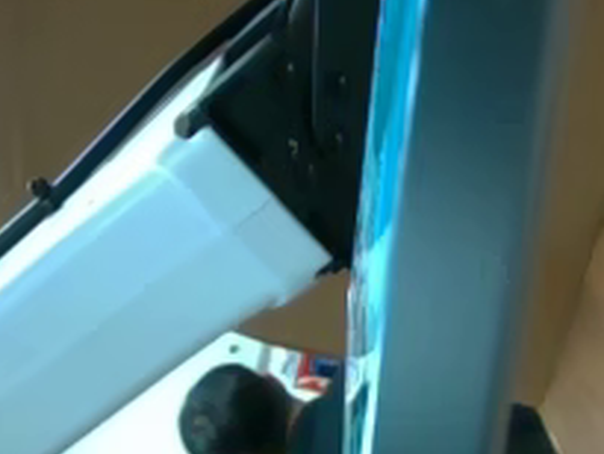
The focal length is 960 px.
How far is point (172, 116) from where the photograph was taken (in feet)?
0.814

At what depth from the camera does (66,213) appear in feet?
0.849

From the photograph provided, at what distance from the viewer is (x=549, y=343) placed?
93.2 cm

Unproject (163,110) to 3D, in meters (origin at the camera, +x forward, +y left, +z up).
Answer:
(0.257, 0.036, 0.031)

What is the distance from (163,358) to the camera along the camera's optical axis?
265 mm

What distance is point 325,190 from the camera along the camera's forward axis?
235 millimetres

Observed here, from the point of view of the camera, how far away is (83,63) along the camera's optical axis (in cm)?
91.9

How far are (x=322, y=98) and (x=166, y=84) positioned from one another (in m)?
0.060

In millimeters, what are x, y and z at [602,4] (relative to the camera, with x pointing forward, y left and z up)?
(829, -266, 196)

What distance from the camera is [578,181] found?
880mm

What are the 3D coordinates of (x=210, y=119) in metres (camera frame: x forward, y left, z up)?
(0.234, 0.022, 0.026)

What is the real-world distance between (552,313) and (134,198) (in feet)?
2.443

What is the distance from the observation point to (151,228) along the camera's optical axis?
24.8 centimetres

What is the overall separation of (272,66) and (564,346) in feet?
2.454

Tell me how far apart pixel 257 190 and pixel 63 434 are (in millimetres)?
100

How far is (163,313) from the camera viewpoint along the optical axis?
259mm
